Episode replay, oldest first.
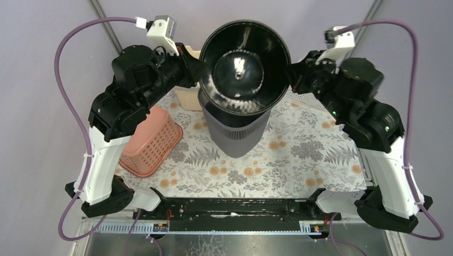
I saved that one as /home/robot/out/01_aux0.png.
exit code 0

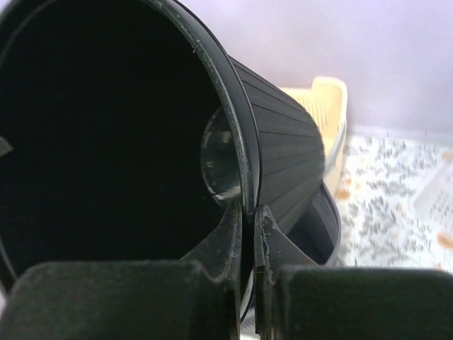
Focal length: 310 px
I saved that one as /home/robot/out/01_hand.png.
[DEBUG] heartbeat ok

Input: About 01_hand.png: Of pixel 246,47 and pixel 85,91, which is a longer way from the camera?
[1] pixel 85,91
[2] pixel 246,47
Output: [2]
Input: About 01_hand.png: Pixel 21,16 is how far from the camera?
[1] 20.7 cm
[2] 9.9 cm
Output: [1]
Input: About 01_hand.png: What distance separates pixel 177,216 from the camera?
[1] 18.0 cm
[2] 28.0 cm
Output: [2]
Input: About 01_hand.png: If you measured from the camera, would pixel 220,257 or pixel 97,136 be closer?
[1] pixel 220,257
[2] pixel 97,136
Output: [1]
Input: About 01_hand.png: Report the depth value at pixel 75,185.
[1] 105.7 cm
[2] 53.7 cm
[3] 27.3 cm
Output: [3]
